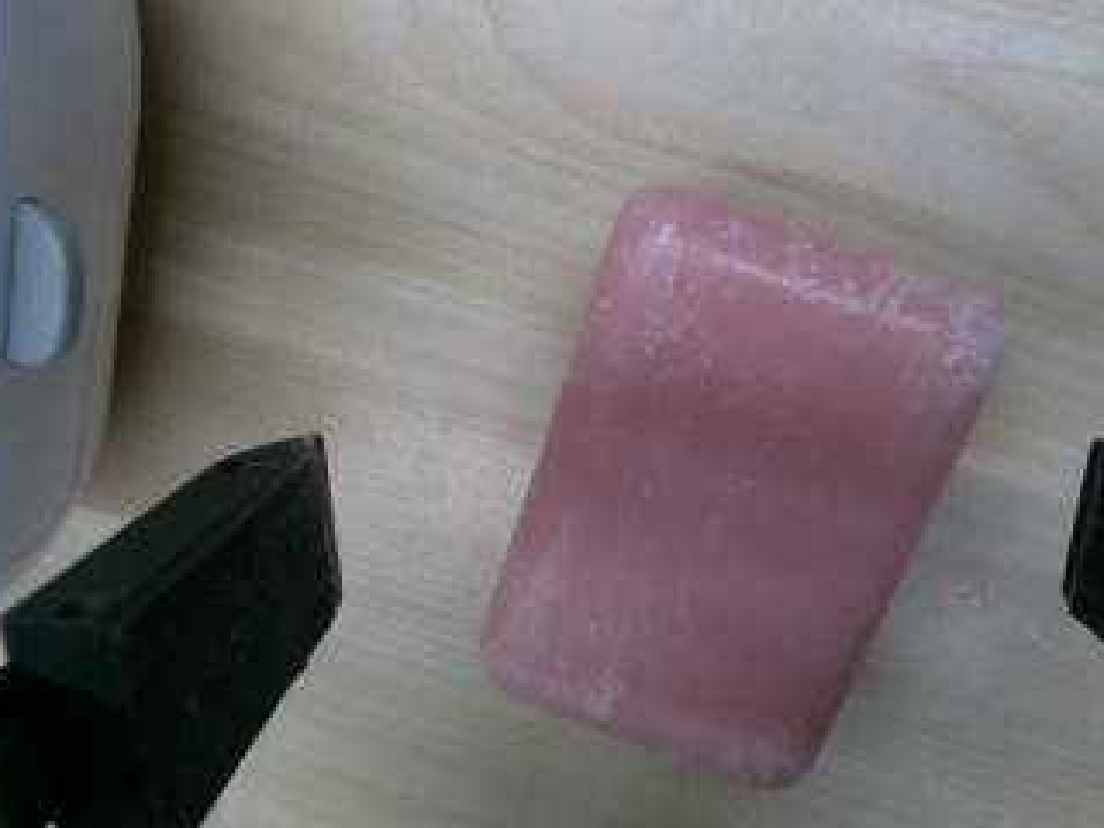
In reality, the pink soap bar at pixel (784, 367) is 5.0 centimeters wide.
The pink soap bar at pixel (784, 367) has a depth from the camera of 9.5 centimeters.
